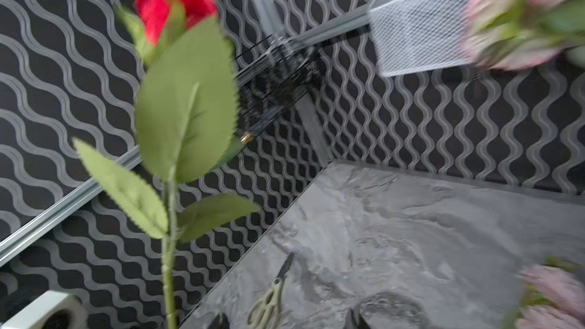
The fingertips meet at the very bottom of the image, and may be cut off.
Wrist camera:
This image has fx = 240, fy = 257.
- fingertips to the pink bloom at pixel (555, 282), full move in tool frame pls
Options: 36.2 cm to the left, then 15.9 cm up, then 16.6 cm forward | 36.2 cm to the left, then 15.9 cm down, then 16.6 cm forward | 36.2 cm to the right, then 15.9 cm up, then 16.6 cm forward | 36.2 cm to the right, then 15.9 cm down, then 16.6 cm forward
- 36.2 cm to the right, then 15.9 cm down, then 16.6 cm forward
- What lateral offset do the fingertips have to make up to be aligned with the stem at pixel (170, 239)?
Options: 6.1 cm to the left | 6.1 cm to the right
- 6.1 cm to the left
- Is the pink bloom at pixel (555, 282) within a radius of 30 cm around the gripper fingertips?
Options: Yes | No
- No
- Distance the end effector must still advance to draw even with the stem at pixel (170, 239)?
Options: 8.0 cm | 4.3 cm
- 4.3 cm
